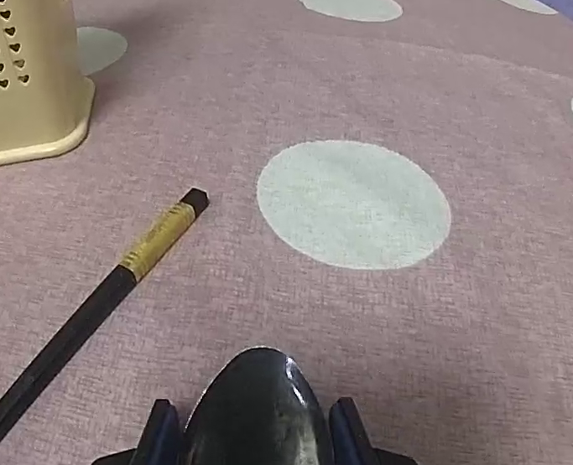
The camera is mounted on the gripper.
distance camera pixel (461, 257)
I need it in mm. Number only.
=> 170
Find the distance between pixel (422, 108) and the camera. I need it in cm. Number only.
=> 23.4
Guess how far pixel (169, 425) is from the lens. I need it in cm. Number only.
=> 10.1
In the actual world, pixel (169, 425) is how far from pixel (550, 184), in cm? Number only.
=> 18.2
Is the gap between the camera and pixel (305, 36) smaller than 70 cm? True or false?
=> true
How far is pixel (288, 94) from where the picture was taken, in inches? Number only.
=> 9.3
